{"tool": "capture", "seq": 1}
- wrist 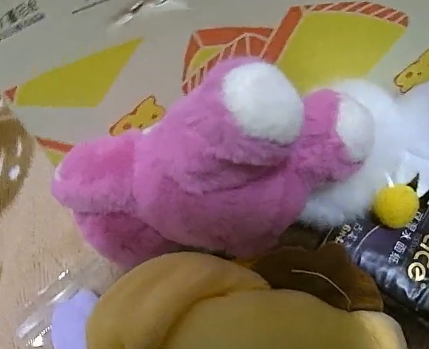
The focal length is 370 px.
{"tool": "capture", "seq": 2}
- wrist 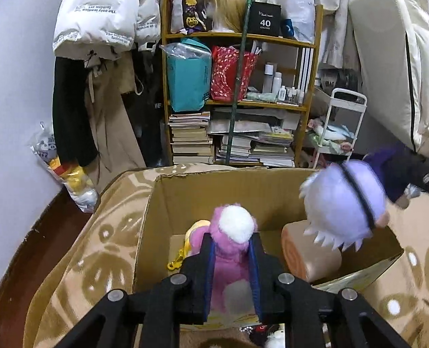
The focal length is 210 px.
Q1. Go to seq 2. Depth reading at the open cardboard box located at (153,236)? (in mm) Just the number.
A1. 188

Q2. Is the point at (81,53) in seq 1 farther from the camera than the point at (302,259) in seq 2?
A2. no

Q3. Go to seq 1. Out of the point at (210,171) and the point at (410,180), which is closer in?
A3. point at (210,171)

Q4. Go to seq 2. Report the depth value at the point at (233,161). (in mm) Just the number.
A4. 1079

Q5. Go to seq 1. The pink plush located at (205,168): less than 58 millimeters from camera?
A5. no

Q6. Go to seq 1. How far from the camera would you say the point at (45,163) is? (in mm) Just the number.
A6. 229

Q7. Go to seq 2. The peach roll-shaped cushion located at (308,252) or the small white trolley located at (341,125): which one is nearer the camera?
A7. peach roll-shaped cushion

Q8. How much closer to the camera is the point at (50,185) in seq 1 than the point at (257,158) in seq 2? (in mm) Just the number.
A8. 873

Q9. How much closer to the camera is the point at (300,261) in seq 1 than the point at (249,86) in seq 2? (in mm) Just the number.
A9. 927

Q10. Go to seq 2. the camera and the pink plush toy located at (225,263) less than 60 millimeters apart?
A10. no

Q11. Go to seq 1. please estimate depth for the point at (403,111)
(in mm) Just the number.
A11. 133

